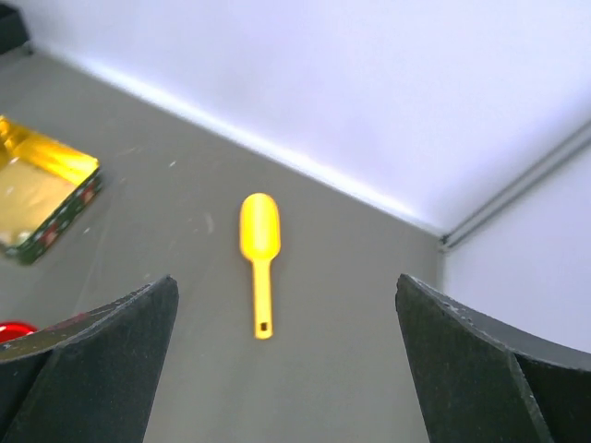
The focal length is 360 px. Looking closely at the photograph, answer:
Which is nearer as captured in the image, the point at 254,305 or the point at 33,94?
the point at 254,305

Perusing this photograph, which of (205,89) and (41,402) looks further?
(205,89)

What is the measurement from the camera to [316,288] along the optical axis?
0.599m

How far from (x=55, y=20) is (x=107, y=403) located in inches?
32.43

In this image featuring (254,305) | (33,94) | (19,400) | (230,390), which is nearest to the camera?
(19,400)

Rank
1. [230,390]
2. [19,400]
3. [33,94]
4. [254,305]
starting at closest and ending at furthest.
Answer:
1. [19,400]
2. [230,390]
3. [254,305]
4. [33,94]

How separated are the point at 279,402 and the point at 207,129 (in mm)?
511

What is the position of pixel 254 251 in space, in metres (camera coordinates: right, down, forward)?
(-0.062, 0.040, 0.549)

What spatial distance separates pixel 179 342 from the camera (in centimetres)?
48.6

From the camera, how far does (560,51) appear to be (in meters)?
0.489

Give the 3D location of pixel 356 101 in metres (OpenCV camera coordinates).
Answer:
(0.106, -0.214, 0.624)

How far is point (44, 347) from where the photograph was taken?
7.4 centimetres

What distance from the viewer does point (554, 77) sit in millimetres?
513

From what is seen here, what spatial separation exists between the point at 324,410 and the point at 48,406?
48.8cm

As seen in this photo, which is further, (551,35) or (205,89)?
(205,89)

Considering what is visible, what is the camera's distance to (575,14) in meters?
0.458

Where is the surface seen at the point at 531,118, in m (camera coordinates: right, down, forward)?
(0.372, -0.167, 0.564)

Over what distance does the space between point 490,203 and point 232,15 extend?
0.569 metres

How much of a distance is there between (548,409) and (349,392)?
1.657 ft

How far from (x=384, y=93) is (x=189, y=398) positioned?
54.2 centimetres

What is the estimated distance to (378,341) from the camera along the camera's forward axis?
1.906 feet

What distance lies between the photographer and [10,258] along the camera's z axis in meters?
0.475

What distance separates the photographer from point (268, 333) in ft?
1.675
